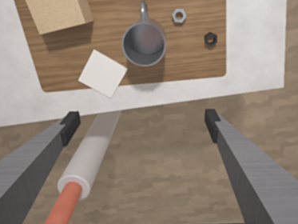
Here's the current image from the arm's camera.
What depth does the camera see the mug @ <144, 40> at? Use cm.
47.6 centimeters
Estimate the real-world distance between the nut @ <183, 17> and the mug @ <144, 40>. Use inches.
3.8 inches
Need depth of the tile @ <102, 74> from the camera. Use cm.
52.1 centimeters
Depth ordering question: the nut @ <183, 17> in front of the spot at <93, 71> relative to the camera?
yes
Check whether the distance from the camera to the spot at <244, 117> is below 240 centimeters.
yes
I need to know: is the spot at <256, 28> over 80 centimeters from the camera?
no
